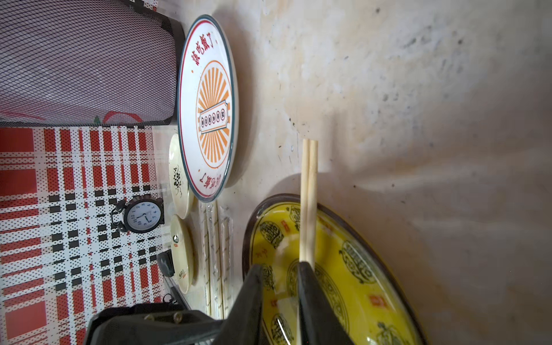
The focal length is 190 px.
The packaging seen at [215, 256] lies to the gripper's left.
Looking down the gripper's axis, the fingertips are behind the packaging seen at [215, 256] by 14.2 centimetres.
